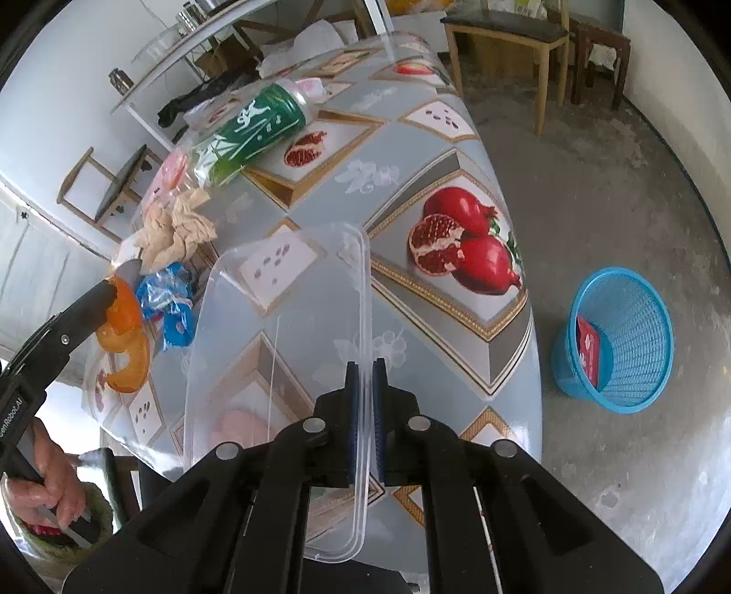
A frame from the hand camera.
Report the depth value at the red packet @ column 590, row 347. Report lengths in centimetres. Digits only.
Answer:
45.8
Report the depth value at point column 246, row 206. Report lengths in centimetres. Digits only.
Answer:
25.8
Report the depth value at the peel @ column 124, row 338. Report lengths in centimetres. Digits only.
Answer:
9.7
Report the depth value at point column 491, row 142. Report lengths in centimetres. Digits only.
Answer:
79.1
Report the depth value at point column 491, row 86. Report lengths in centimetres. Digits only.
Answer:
91.1
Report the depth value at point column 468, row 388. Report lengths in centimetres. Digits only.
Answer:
13.0
